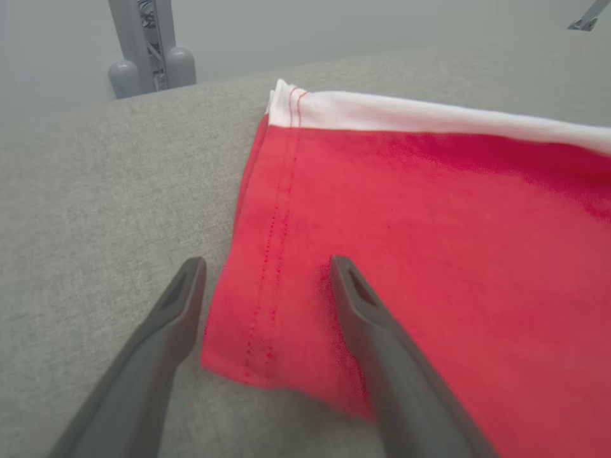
### Please determine whether pixel (356, 146) is closer to the camera than pixel (564, 386). Reply YES or NO.
NO

### is pixel (66, 196) closer than 7 centimetres to the camera
Reply YES or NO.
NO

### Answer this for the image: pixel (195, 145) closer to the camera than pixel (43, 357)? Reply YES or NO.
NO

### distance camera pixel (509, 381)
Measure in cm. Round it.
10 centimetres.

### Say the depth of pixel (485, 331). Measure in cm. Round it.
Its depth is about 11 centimetres.

### Measure how far pixel (195, 145) and pixel (564, 386) are from each other. Measure in cm. Round it.
17 centimetres or so.

### Find the distance between pixel (356, 146) and pixel (43, 357). Measure in cm. Round it.
Looks like 15 centimetres.

